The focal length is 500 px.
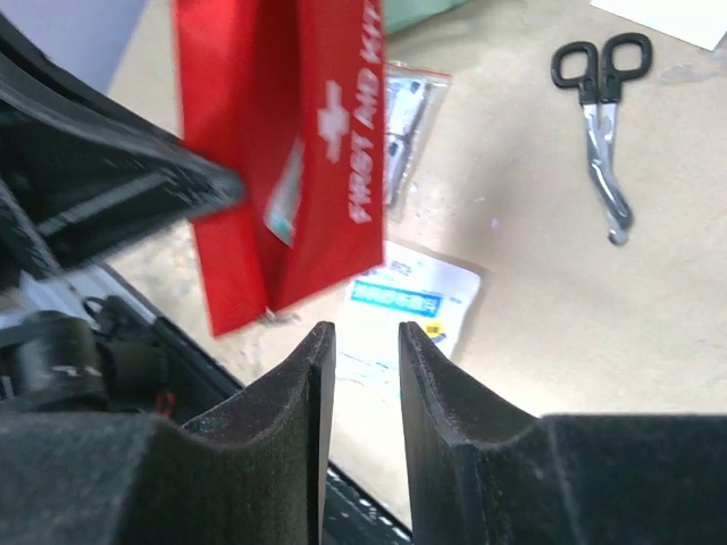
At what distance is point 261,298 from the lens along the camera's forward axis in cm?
23.2

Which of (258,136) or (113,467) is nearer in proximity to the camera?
(113,467)

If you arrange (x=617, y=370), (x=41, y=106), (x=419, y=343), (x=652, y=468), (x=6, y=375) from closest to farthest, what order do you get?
(x=652, y=468)
(x=419, y=343)
(x=41, y=106)
(x=617, y=370)
(x=6, y=375)

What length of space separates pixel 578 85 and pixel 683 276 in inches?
5.84

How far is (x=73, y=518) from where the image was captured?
30 millimetres

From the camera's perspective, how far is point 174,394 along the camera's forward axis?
47.4 cm

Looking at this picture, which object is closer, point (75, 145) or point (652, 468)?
point (652, 468)

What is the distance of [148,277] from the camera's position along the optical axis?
518 mm

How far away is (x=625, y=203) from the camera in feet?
1.06

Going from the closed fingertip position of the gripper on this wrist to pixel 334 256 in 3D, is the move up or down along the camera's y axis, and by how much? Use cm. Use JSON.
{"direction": "up", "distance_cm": 2.6}

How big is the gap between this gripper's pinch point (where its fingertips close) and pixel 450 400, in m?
0.07

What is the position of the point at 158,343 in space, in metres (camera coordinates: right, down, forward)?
(-0.202, 0.070, 0.488)

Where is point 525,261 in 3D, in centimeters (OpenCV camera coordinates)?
(11.6, -0.8, 35.1)

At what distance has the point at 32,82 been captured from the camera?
15.6 centimetres

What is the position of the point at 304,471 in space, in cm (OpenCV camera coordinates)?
(-1.0, 3.6, 8.7)

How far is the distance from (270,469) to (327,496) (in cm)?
37.3

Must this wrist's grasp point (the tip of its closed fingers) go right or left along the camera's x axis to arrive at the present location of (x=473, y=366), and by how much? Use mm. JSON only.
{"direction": "right", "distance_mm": 80}

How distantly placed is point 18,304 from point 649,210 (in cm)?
34.5

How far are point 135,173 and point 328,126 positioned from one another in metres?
0.09

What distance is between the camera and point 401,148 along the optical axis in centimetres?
39.3

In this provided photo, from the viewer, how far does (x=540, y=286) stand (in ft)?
1.13

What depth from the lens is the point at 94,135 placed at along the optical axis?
167 mm

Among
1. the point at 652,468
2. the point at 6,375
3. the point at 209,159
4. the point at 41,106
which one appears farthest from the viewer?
the point at 6,375

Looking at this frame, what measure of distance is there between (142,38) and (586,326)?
55.3cm

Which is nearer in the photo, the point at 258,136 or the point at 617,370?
the point at 258,136

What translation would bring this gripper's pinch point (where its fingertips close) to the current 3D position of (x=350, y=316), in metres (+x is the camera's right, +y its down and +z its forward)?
(-0.011, 0.017, 0.236)

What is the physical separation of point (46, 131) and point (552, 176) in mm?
303
